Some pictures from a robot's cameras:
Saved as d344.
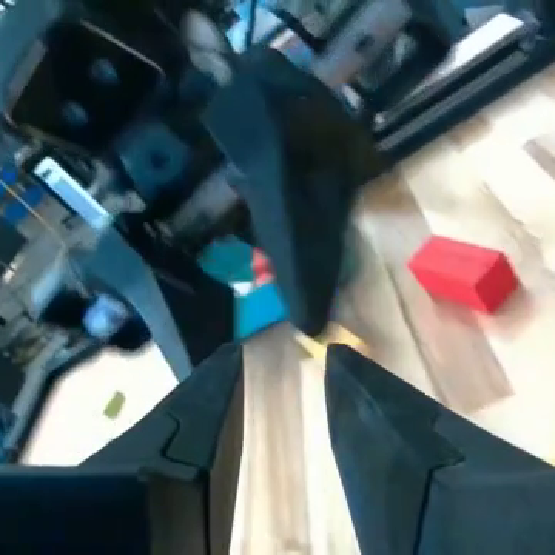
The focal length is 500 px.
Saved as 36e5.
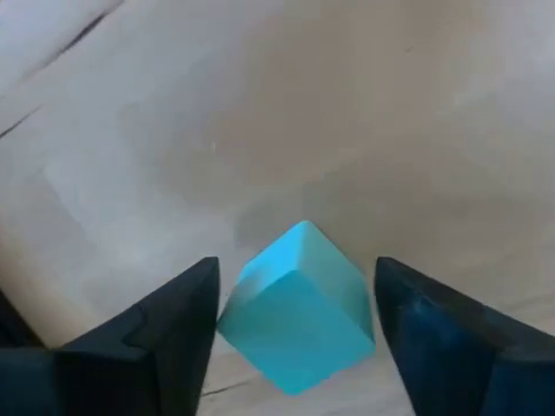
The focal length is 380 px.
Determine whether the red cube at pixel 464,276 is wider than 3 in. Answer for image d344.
no

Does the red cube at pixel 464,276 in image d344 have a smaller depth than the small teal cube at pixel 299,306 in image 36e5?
no

